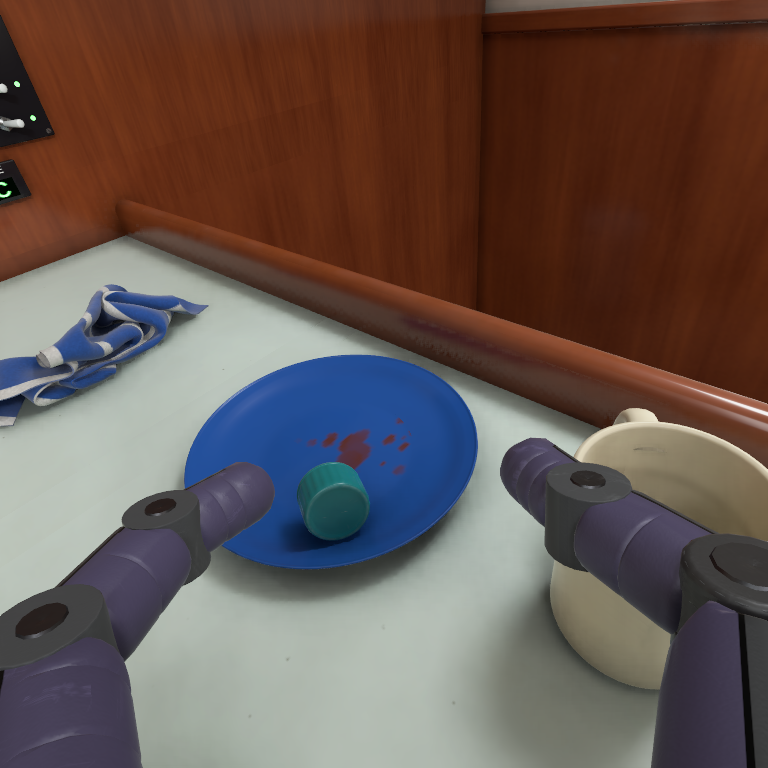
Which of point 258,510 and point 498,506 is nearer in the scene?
point 258,510

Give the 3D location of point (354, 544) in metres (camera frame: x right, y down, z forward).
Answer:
(-0.017, 0.092, 0.286)

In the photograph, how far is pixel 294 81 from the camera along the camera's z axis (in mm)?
891

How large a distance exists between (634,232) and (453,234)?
47.0 centimetres

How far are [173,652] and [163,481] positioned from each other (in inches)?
5.04

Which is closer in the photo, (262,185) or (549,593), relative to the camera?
(549,593)

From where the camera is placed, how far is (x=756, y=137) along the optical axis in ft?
3.25

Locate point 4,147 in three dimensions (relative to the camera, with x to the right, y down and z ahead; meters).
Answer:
(-0.473, -0.295, 0.624)

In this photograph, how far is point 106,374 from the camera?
1.504ft

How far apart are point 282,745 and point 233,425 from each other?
8.38 inches

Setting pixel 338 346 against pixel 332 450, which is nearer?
pixel 332 450

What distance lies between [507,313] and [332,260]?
72.7cm

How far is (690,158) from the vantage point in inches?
42.49

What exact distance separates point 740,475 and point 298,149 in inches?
36.79

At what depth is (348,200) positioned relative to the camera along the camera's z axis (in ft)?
3.57

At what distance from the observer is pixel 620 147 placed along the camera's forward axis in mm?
1158

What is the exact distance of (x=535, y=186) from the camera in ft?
4.40

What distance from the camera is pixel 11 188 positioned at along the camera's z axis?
2.088ft

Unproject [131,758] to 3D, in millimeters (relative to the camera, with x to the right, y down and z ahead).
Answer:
(-32, 47, 63)

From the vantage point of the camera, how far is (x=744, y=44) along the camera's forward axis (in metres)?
0.93

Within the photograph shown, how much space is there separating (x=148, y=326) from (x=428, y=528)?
1.284 ft

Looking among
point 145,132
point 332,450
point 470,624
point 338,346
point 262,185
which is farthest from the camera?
point 262,185

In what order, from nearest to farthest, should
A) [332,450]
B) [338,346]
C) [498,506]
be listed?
[498,506]
[332,450]
[338,346]
